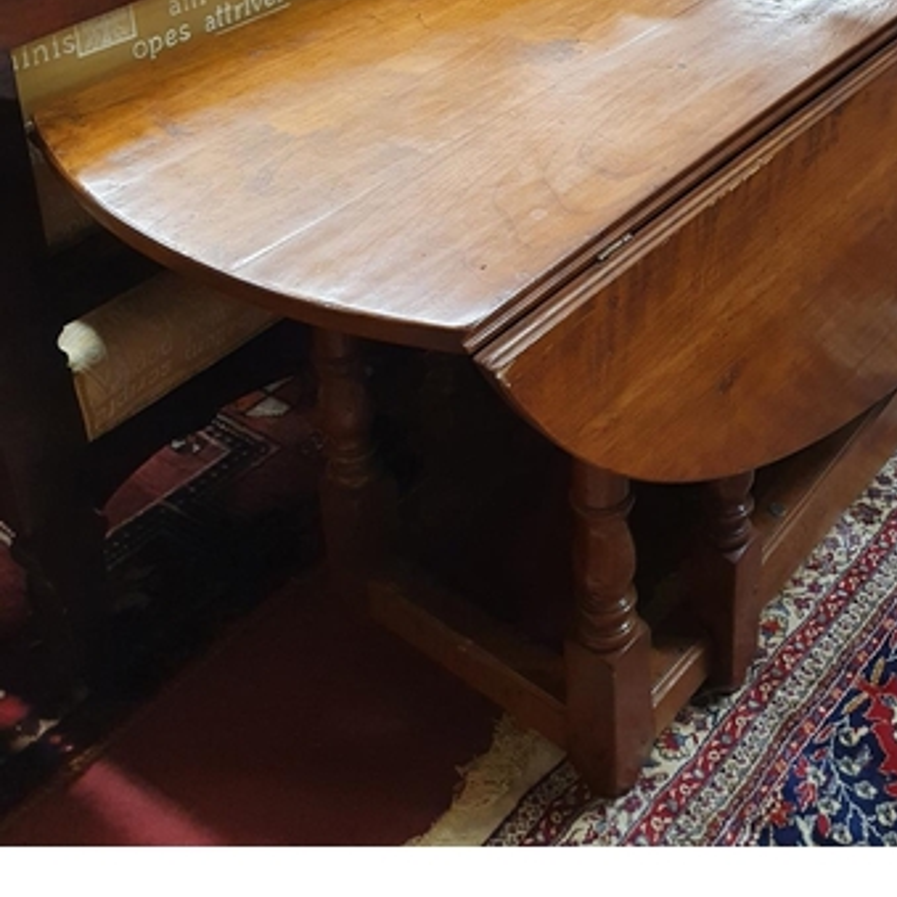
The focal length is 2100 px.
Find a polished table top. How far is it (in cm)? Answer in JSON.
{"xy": [609, 35], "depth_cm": 273.9}
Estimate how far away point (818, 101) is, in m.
2.673
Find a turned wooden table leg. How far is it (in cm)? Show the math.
Position in the image: (607, 639)
Edge pixels: (599, 469), (612, 792)
Span in pixels = √((612 − 599)² + (792 − 469)²) = 323 px
Actual span ≈ 42.6 cm
Depth = focal length × actual span ÷ span in pixels = 2100 × 42.6 ÷ 323 = 277.0 cm
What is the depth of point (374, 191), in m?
2.428
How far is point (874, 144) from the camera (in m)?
2.807
